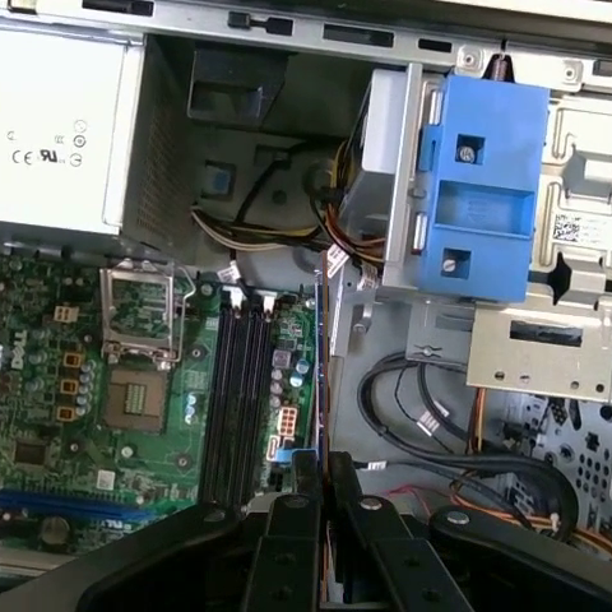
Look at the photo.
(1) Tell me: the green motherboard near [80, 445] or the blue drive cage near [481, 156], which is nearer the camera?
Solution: the blue drive cage
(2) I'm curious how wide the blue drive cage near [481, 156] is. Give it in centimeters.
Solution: 4.1 cm
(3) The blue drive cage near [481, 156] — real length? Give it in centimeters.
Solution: 8.2 cm
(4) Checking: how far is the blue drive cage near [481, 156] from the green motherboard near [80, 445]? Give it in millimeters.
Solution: 303 mm
